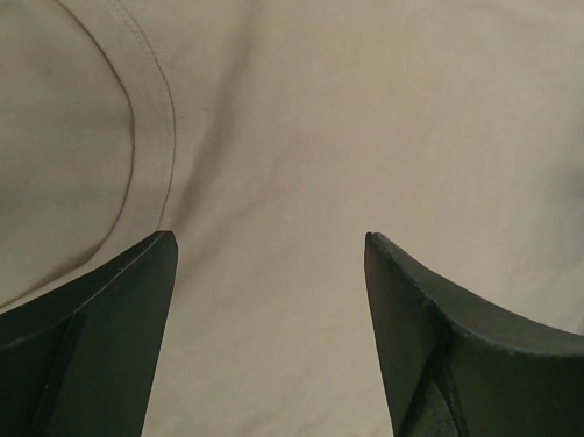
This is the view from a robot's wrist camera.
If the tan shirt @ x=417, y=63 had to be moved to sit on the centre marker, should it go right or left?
Left.

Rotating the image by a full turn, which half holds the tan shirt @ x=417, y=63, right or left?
Right.

